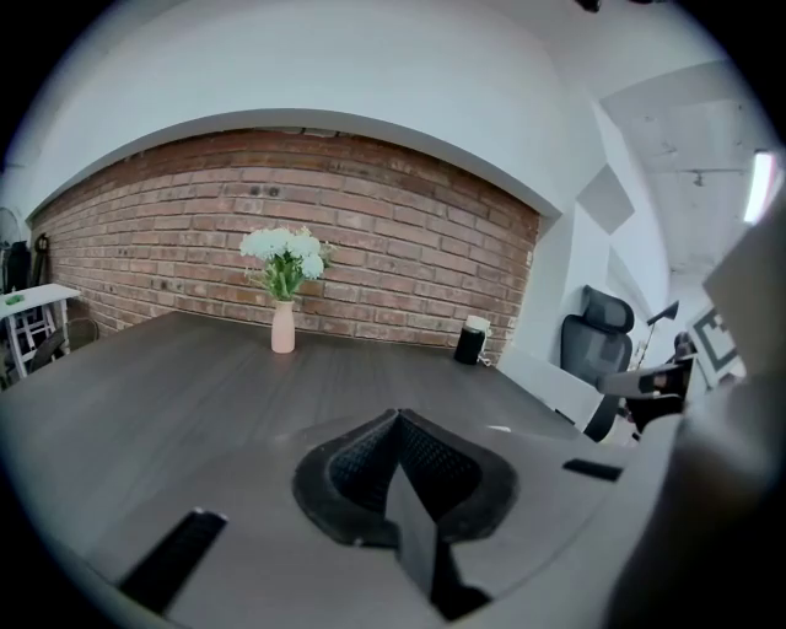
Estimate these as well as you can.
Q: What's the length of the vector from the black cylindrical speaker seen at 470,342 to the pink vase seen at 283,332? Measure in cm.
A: About 53.9 centimetres, straight-line.
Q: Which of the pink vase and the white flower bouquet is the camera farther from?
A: The pink vase, I'd say.
